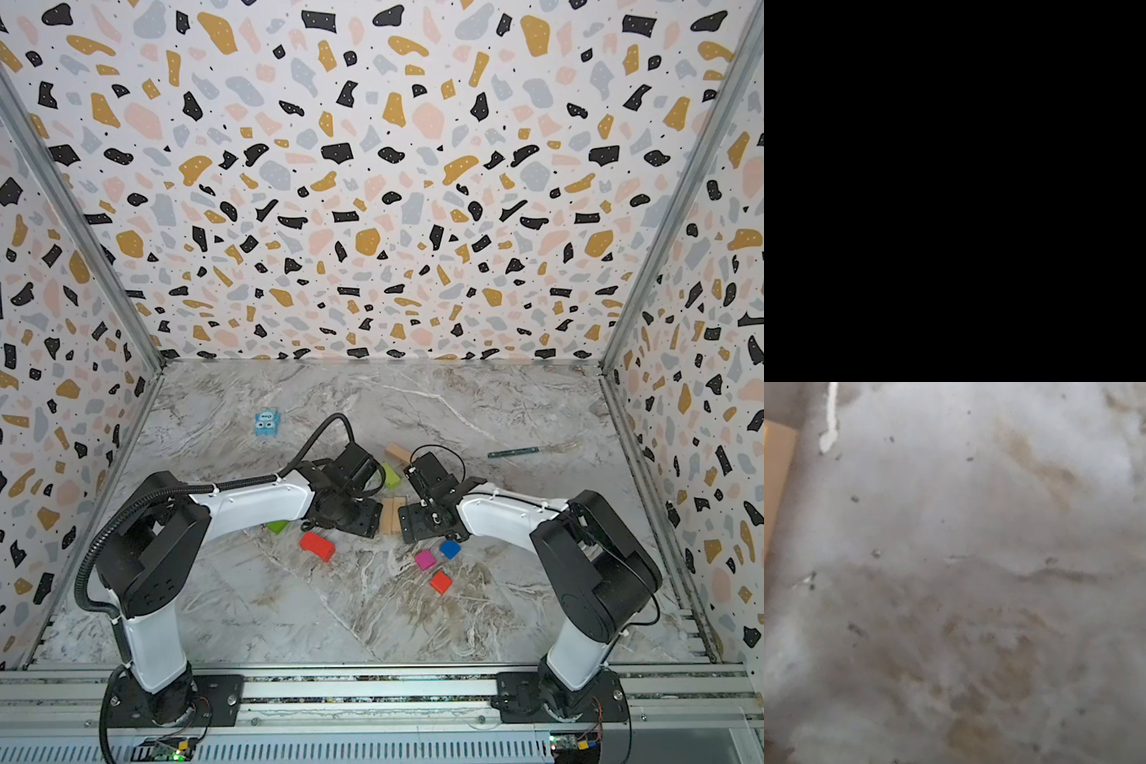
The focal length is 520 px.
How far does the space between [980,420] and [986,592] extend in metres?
0.030

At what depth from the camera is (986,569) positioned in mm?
99

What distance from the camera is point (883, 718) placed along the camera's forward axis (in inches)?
4.13

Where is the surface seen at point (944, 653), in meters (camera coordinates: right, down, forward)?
(-0.002, 0.014, 0.102)

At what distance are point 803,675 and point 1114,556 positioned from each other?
0.207 ft

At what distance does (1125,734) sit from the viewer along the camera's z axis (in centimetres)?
10.3

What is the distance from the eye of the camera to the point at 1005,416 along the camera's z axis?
0.093 m

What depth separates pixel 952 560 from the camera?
99 mm

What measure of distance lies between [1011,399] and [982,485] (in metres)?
0.016

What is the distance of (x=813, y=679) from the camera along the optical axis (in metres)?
0.104

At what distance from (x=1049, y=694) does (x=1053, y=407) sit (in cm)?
5.0

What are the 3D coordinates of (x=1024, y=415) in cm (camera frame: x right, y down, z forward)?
(1.3, -2.7, 9.3)

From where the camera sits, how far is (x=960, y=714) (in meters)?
0.104

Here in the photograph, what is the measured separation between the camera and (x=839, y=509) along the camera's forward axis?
0.098 meters

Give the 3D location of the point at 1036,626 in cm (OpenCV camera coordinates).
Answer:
(1.5, 0.9, 10.0)

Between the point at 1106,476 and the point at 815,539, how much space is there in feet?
0.183

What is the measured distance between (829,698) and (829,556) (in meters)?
0.026

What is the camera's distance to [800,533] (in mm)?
99
